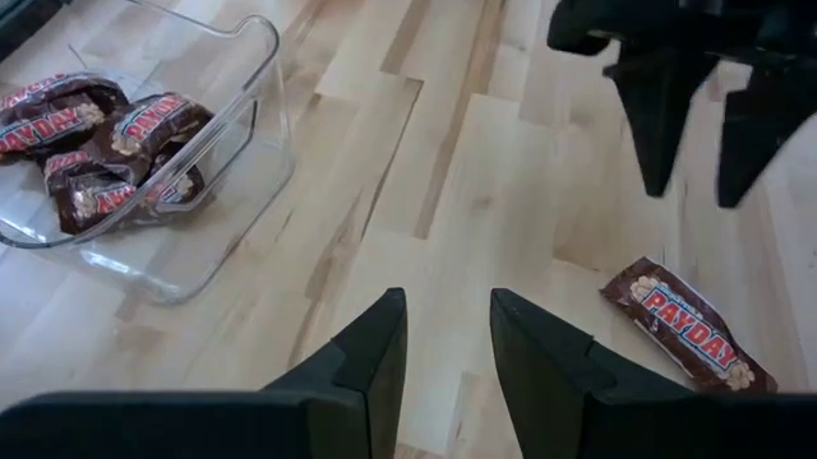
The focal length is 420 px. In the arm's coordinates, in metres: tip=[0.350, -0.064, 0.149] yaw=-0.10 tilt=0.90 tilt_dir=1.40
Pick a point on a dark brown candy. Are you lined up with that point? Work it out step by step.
Dark brown candy: pixel (665, 306)
Spot straight below the gripper: (409, 403)
Offset right in the picture ~ 0.156 m
Offset up in the picture ~ 0.052 m
Picture right, in the arm's axes = (cos(yaw), sin(yaw)) = (cos(-0.10), sin(-0.10)) = (0.995, -0.100)
Picture up, in the arm's axes = (-sin(yaw), cos(yaw)) = (0.100, 0.995)
Move = offset right * picture right + offset up * picture up = 0.156 * (0.995, -0.100) + 0.052 * (0.100, 0.995) = (0.160, 0.036) m
New position = tip + move = (0.350, -0.064) + (0.160, 0.036) = (0.510, -0.028) m
Distance to move = sqrt(0.160**2 + 0.036**2) = 0.164 m
Lined up (within 0.02 m)? 0.164 >= 0.02, so no
